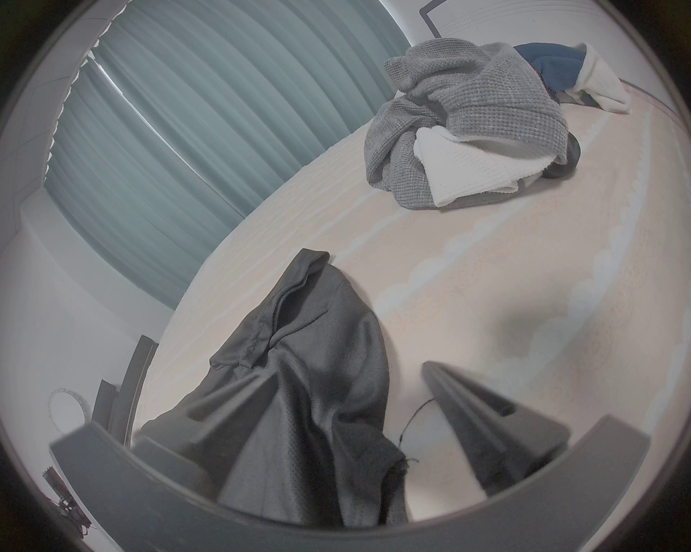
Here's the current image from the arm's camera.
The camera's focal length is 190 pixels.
the surface at x=199, y=185 ↔ the surface at x=276, y=215 distance - 1.16 metres
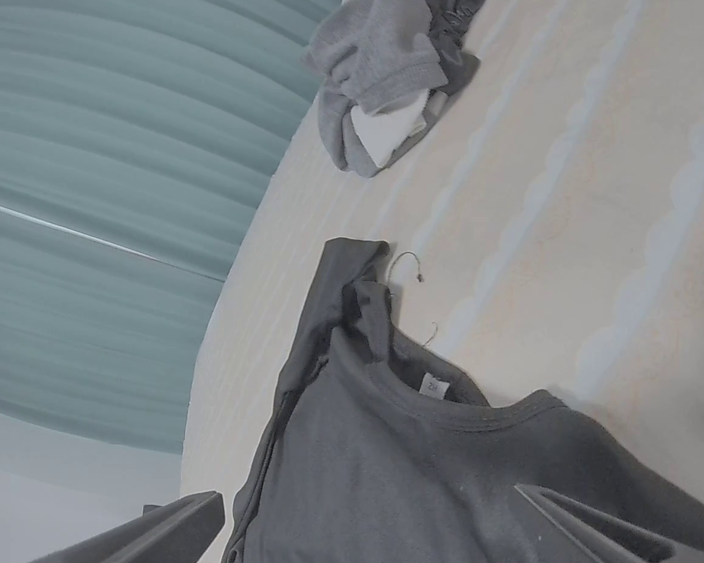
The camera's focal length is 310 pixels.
the surface at x=513, y=340 ↔ the surface at x=188, y=479 distance - 0.99 metres
